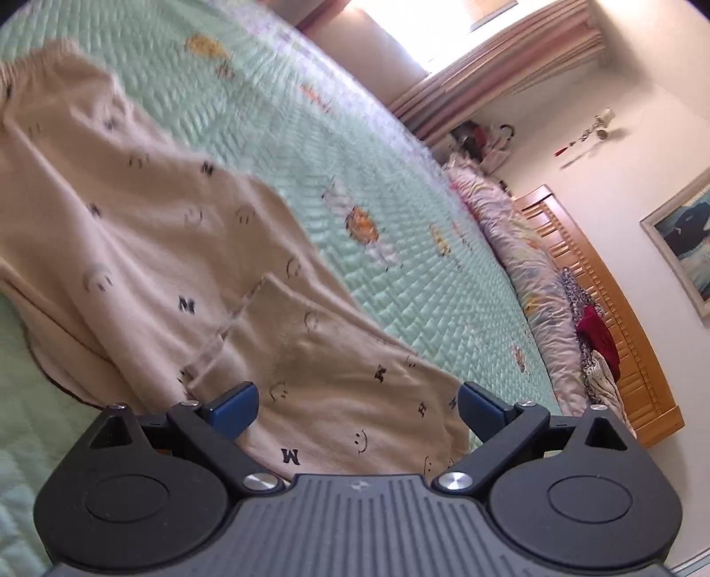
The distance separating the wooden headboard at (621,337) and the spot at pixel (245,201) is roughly 1.79 metres.
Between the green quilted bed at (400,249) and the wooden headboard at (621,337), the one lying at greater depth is the wooden headboard.
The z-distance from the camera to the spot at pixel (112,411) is 0.08 metres.
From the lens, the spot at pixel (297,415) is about 0.17 metres away.
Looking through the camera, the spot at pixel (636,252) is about 1.45 metres away.
